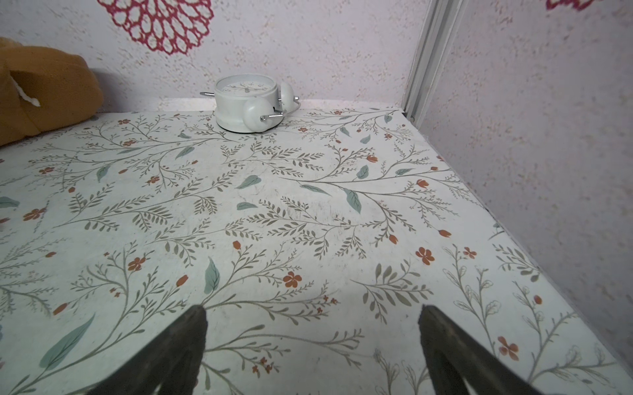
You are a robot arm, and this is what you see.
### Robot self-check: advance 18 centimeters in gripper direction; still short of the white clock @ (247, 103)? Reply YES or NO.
YES

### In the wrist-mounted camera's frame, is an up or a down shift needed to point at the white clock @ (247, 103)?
up

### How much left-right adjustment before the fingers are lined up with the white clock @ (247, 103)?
left: 10.1 centimeters

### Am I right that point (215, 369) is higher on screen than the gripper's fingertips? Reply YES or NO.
NO

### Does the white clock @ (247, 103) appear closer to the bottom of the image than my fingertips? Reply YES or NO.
NO

